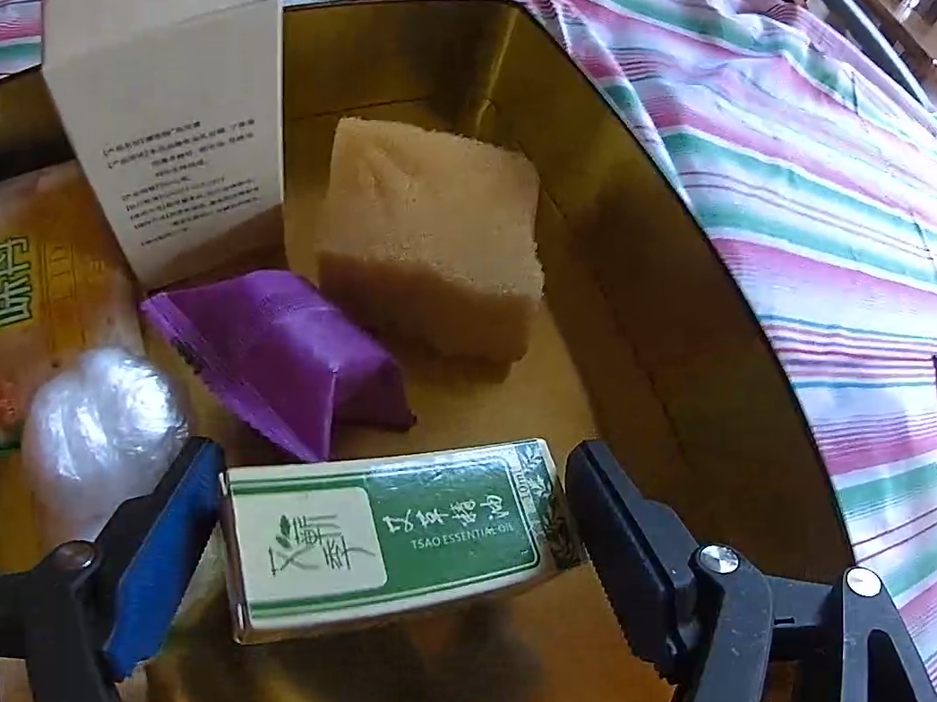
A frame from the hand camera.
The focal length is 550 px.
Prompt: With the gripper camera view in mind, would the tan sponge block @ (x=430, y=243) be wider than 3 centimeters? True or false?
Response: true

Prompt: Reply with right or left: which side of the tan sponge block @ (x=430, y=243) is the purple packet on in the image?
Response: left

Prompt: Along the camera's axes, how far is it from the tan sponge block @ (x=430, y=243) to the yellow wrapper @ (x=49, y=287) in each of left/right, up/down and forward/back? Use centimetres.
Response: 11 centimeters left / 1 centimeter down / 0 centimeters back

Prompt: When the tan sponge block @ (x=430, y=243) is moved to the tall white carton @ (x=170, y=81), is the motion up or down in the image?
Response: up

